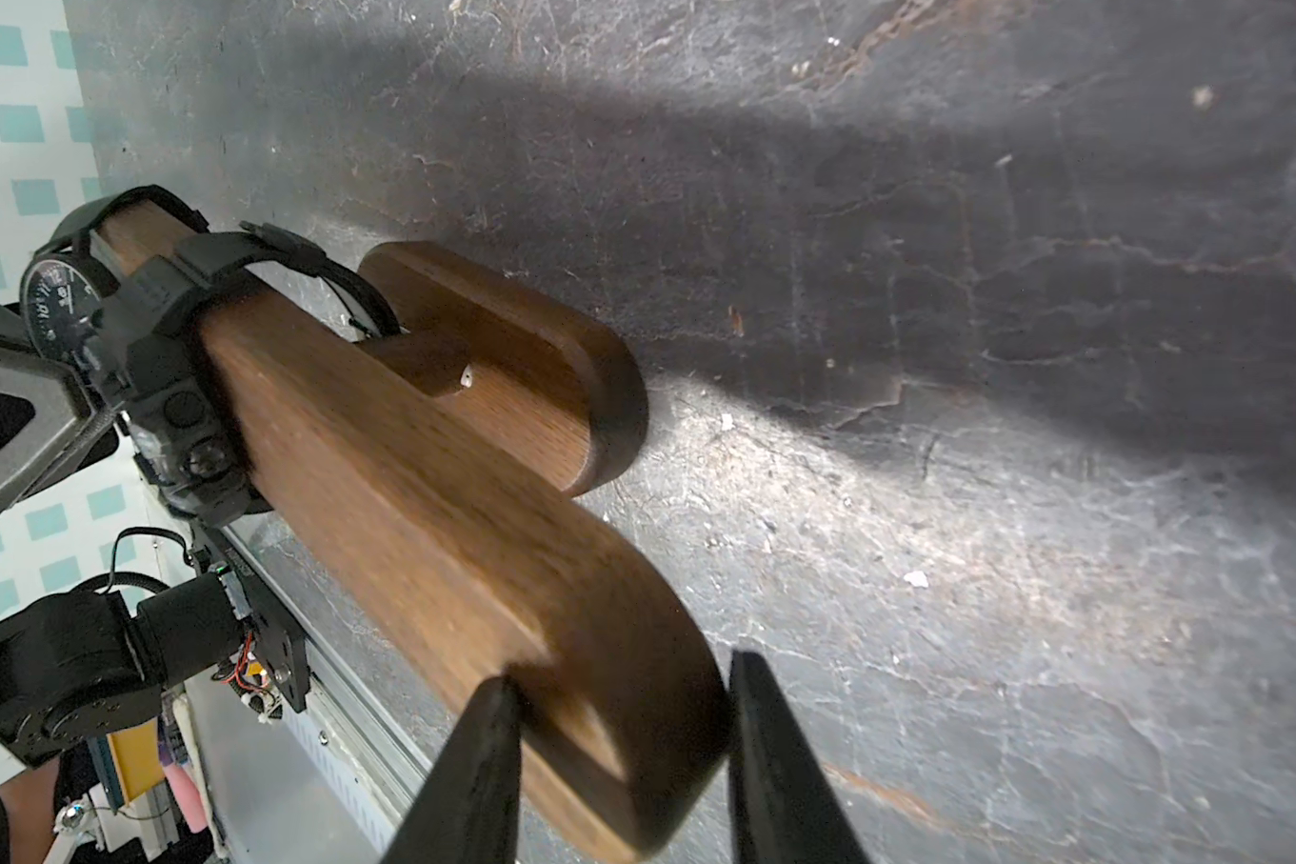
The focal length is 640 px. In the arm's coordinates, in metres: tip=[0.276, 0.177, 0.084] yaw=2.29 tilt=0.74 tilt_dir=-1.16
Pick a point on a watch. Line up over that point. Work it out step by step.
Watch: at (57, 300)
Going straight down, the gripper lands at: (611, 725)
Gap right in the picture: about -0.202 m
Gap up in the picture: about 0.039 m
Picture right, in the arm's axes = (cos(yaw), sin(yaw)) = (cos(2.29), sin(2.29)) = (-0.659, 0.752)
Picture up, in the arm's axes = (-sin(yaw), cos(yaw)) = (-0.752, -0.659)
Move = gap right * picture right + gap up * picture up = -0.202 * (-0.659, 0.752) + 0.039 * (-0.752, -0.659) = (0.104, -0.178) m
Goal = tip + move = (0.276, 0.177) + (0.104, -0.178) = (0.380, -0.001) m
Length of the move = sqrt(0.104^2 + (-0.178)^2) = 0.206 m
Lined up already (within 0.02 m)? 0.206 >= 0.02, so no
